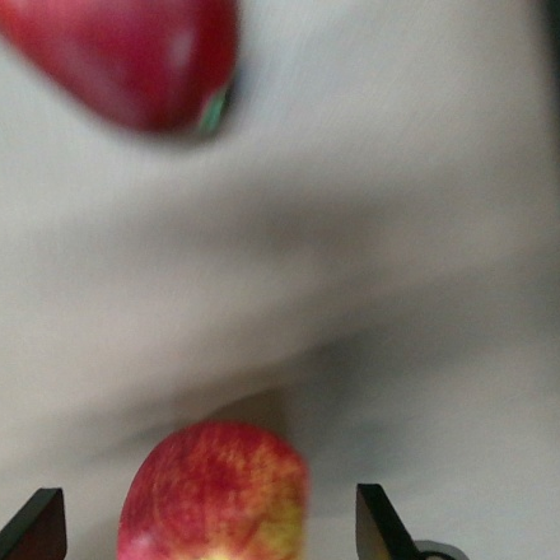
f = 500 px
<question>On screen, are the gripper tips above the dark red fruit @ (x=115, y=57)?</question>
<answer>No</answer>
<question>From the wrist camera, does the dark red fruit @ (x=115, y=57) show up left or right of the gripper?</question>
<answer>Left</answer>
